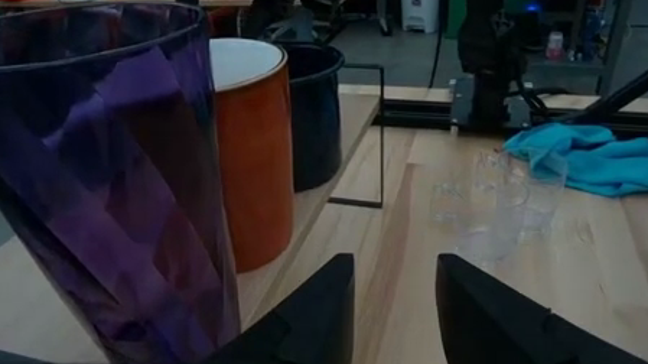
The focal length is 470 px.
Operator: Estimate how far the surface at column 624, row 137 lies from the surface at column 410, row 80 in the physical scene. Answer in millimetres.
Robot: 2587mm.
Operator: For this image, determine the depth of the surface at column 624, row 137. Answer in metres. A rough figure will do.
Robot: 0.69m.
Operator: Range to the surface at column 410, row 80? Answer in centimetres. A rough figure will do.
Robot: 319cm.
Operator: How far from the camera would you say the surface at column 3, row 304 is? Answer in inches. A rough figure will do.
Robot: 11in.
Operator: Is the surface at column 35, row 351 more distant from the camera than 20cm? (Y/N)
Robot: Y.
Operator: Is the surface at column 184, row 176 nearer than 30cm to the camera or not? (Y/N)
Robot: Y.
